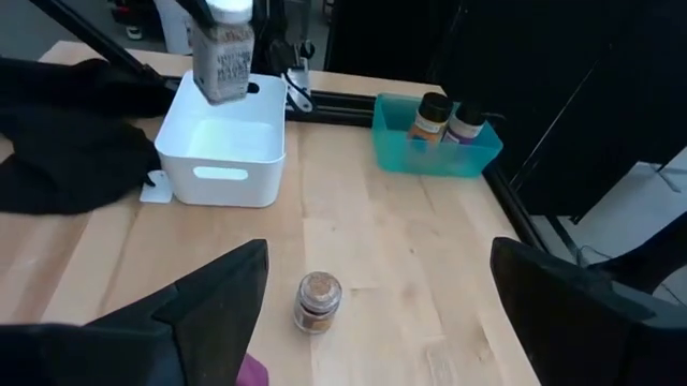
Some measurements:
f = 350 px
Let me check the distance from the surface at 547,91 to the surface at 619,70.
around 25.4 centimetres
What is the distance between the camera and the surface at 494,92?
around 129.5 centimetres
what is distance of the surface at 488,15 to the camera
around 111.2 centimetres
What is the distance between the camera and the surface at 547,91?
around 130.6 centimetres
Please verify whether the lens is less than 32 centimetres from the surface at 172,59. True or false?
false
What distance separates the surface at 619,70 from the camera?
around 126.2 centimetres
